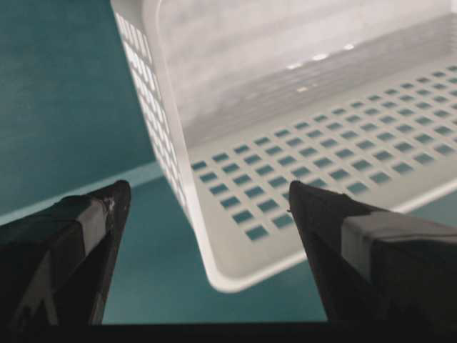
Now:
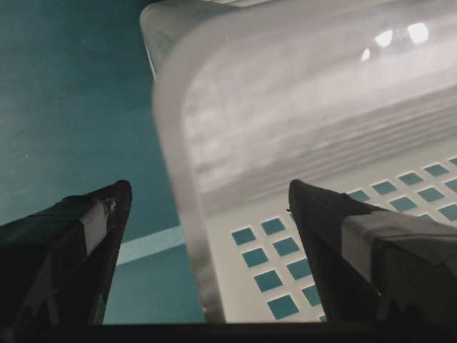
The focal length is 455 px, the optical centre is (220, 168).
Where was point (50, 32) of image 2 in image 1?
[51, 11]
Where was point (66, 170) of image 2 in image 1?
[63, 117]
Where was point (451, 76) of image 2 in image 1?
[343, 42]
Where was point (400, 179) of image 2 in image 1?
[312, 119]
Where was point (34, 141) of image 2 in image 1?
[39, 94]
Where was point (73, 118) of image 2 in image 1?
[67, 76]
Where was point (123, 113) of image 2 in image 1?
[105, 72]
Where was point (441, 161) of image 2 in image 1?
[341, 105]
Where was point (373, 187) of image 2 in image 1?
[293, 126]
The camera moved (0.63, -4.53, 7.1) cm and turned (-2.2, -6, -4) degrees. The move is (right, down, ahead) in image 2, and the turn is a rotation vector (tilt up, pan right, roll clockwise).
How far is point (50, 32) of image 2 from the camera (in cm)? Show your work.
Match in image 1: (51, 11)
Lens distortion: small
With the camera's turn undone = (51, 11) rotated by (2.2, 6, 4) degrees = (113, -13)
Disparity in x = 113 − 50 = 63 px
Pixels from centre = 113 − 220 = -107 px
Depth = (focal length × move right − pixels from centre × move ahead) ÷ disparity = (455 × 0.63 − (-107) × 7.1) ÷ 63 = (286.65 − (-759.7)) ÷ 63 = 1046.35 ÷ 63 = 16.6 cm
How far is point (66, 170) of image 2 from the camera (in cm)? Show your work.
Match in image 1: (63, 117)
Lens distortion: small
With the camera's turn undone = (63, 117) rotated by (2.2, 6, 4) degrees = (118, 92)
Disparity in y = 92 − 170 = -78 px
Pixels from centre = 92 − 168 = -76 px
Depth = (focal length × move down − pixels from centre × move ahead) ÷ disparity = (455 × (-4.53) − (-76) × 7.1) ÷ (-78) = (-2061.15 − (-539.6)) ÷ (-78) = -1521.55 ÷ (-78) = 19.5 cm
